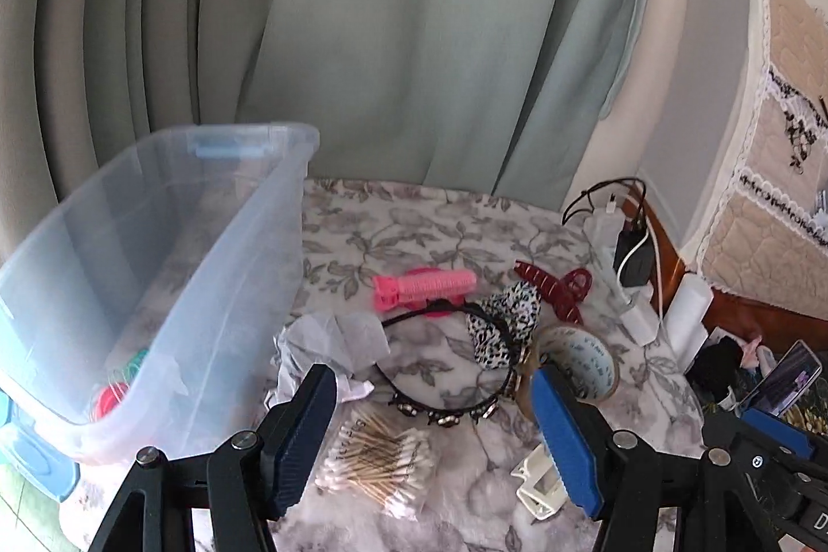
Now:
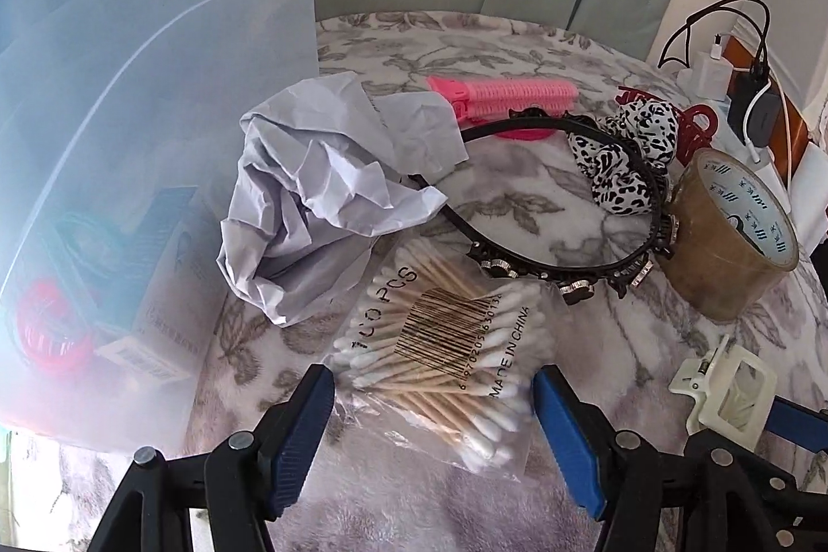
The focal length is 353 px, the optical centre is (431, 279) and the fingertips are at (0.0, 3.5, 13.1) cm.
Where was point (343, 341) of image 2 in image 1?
[330, 459]
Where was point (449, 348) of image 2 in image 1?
[382, 460]
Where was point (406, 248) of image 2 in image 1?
[357, 410]
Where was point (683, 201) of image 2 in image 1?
[529, 362]
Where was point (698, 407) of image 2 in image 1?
[524, 483]
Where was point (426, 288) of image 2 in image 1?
[370, 432]
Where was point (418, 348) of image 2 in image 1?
[367, 461]
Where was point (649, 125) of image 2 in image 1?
[517, 308]
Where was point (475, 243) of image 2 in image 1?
[395, 394]
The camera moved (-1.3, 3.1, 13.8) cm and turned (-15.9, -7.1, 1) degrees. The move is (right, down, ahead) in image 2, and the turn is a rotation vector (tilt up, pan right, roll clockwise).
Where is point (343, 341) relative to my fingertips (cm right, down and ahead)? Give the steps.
In image 1: (330, 459)
Lens distortion: too large to triangulate
Depth ≈ 11.7 cm
Right of the camera = (x − centre x) × depth / focal length = (343 − 431) × 11.7 / 353 = -2.9 cm
Down from the camera = (y − centre y) × depth / focal length = (341 − 279) × 11.7 / 353 = 2.1 cm
From the fingertips = (right, down, depth) − fingertips = (-2.9, 2.1, 11.7) − (0.0, 3.5, 13.1) = (-2.9, -1.4, -1.4) cm
Is that point where the fingertips would close? maybe
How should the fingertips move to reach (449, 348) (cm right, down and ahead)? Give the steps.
In image 1: (382, 460)
Lens distortion: too large to triangulate
Depth ≈ 11.1 cm
Right of the camera = (x − centre x) × depth / focal length = (449 − 431) × 11.1 / 353 = 0.6 cm
Down from the camera = (y − centre y) × depth / focal length = (348 − 279) × 11.1 / 353 = 2.2 cm
From the fingertips = (right, down, depth) − fingertips = (0.6, 2.2, 11.1) − (0.0, 3.5, 13.1) = (0.6, -1.3, -2.0) cm
Is that point where the fingertips would close? maybe
